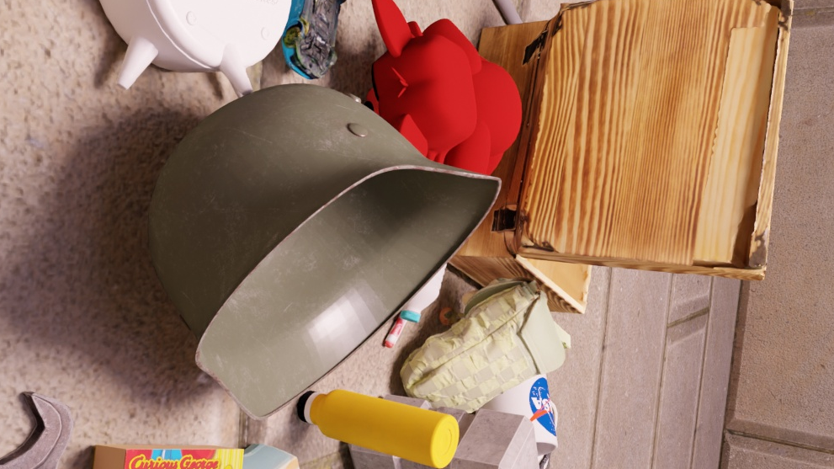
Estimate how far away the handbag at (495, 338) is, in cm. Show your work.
Edges: (405, 393), (550, 311)
Actual size: about 18.0 cm
Apparent size = sqrt((550 - 405)^2 + (393 - 311)^2) = 167 px
Focal length: about 770 px
Depth = focal length * actual size / apparent size = 770 * 18.0 / 167 = 83.0 cm
